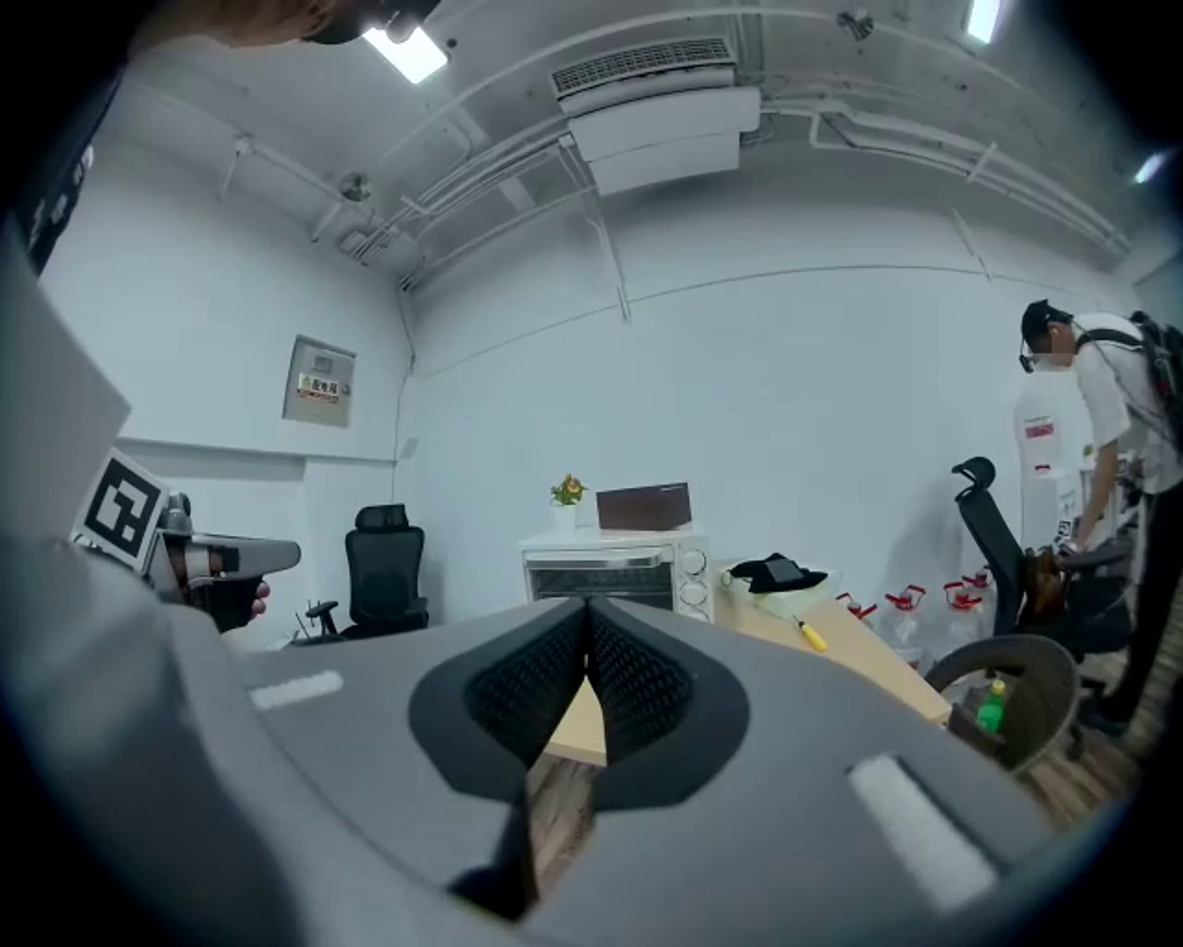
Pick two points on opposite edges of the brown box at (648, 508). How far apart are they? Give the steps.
Actual size ≈ 21.7 cm
Edge pixels: (600, 513), (688, 505)
Apparent size = √((688 − 600)² + (513 − 505)²) = 88 px
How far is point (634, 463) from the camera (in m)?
1.362
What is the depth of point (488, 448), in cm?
165.1
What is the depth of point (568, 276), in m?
1.561
